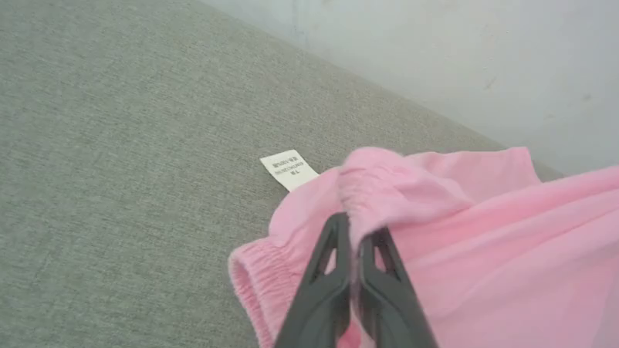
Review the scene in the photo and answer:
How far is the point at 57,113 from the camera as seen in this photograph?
0.210m

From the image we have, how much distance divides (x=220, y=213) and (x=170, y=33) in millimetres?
154

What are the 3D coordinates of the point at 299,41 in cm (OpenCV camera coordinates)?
(-1.3, -16.9, 49.2)

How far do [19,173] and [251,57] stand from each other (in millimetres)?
169

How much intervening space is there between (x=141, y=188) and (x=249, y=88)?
108 millimetres

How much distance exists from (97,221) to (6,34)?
0.451ft

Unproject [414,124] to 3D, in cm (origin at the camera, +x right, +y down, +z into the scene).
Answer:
(9.1, -4.3, 32.6)

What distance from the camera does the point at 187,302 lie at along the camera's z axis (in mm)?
171

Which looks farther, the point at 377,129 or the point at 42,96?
the point at 377,129

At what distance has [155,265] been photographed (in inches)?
6.96

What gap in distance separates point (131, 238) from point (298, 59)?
206 mm

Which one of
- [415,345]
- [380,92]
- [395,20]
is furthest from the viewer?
[395,20]

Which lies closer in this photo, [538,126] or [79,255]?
[79,255]

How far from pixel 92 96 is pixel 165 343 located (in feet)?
0.458

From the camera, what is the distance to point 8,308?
15.3 centimetres

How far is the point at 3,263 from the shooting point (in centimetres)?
16.1

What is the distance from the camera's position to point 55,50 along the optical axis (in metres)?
0.237

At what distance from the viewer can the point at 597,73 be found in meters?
0.431

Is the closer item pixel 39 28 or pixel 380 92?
pixel 39 28

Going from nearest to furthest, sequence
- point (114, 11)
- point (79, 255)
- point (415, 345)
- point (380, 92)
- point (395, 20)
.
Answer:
point (415, 345), point (79, 255), point (114, 11), point (380, 92), point (395, 20)

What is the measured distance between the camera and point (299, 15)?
46.4 centimetres

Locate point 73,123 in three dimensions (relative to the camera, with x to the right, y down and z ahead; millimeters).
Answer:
(-118, -26, 208)

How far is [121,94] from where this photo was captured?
23.0 centimetres
